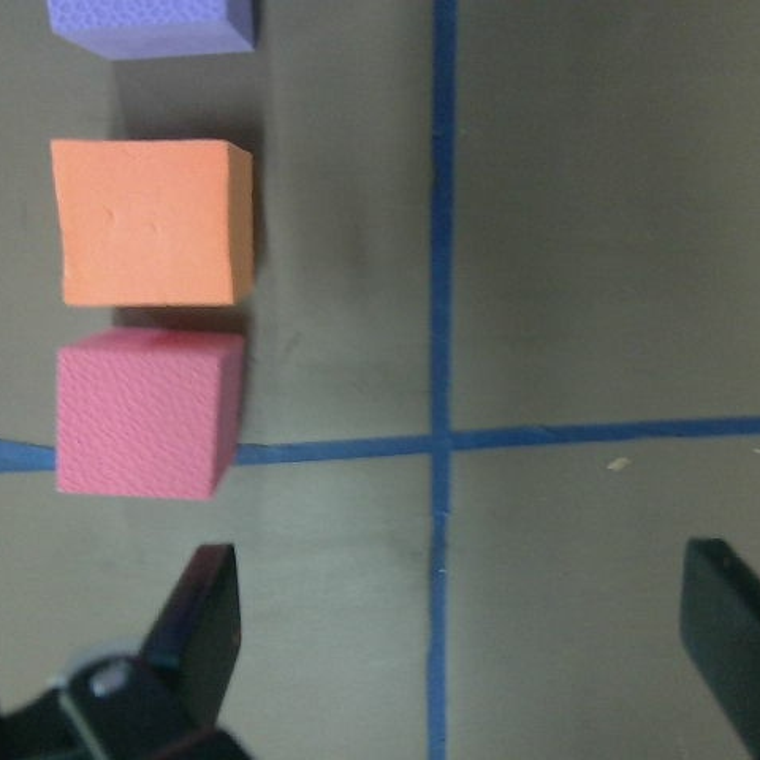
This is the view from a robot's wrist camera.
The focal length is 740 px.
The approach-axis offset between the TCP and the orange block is 0.115 meters.
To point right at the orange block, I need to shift 0.101 meters to the left and 0.074 meters up.
